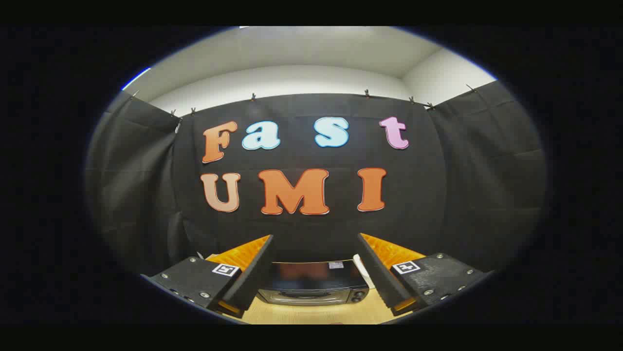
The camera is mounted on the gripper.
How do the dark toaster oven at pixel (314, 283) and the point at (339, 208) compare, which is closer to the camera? The dark toaster oven at pixel (314, 283).
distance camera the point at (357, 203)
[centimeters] 100.3 centimeters.
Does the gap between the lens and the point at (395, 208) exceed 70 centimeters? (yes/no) Yes.
